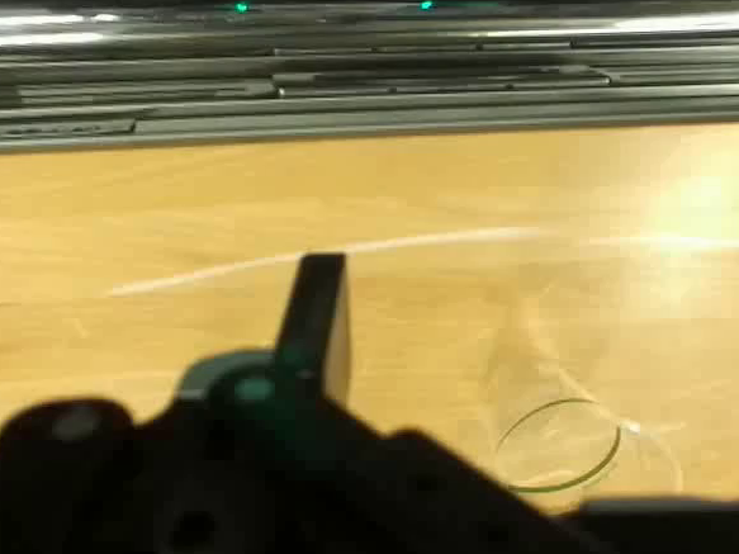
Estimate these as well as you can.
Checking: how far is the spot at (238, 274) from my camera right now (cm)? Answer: The camera is 48.4 centimetres from the spot at (238, 274).
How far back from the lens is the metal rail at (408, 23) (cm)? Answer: The metal rail at (408, 23) sits about 50.3 centimetres away.
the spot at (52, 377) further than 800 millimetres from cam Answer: no
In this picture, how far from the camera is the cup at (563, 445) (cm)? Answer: The camera is 53.5 centimetres from the cup at (563, 445).
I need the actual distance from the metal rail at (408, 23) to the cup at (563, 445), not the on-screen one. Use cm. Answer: ~25.5 centimetres
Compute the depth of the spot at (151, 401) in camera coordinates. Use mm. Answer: I'd estimate 500 millimetres.
